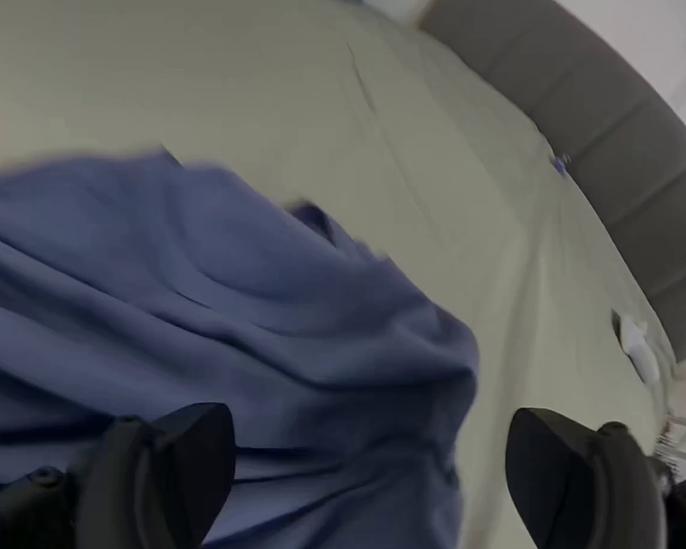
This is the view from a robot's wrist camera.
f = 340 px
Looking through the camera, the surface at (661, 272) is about 17in away.
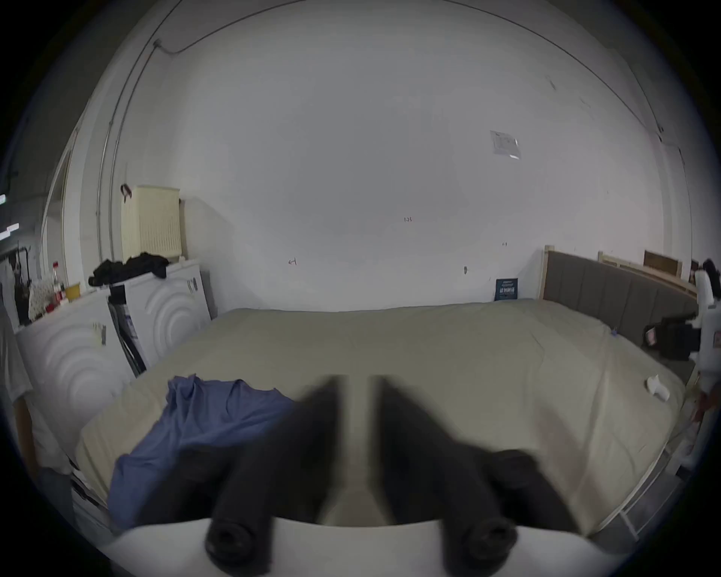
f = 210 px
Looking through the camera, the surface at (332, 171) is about 39in away.
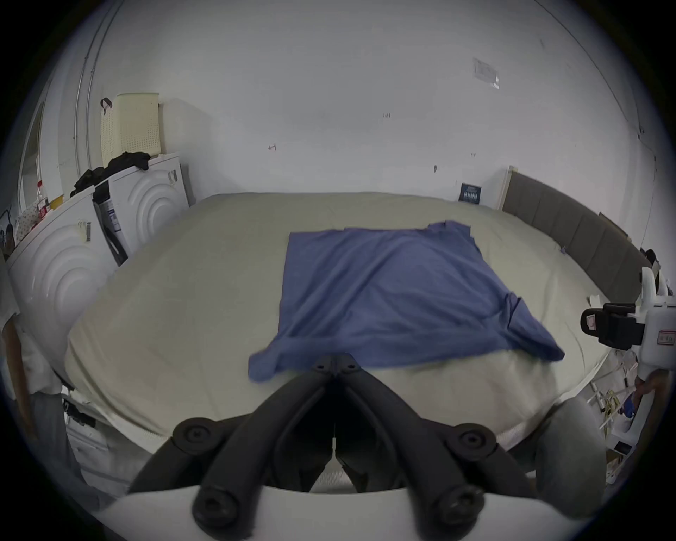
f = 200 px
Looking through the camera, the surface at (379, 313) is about 14in away.
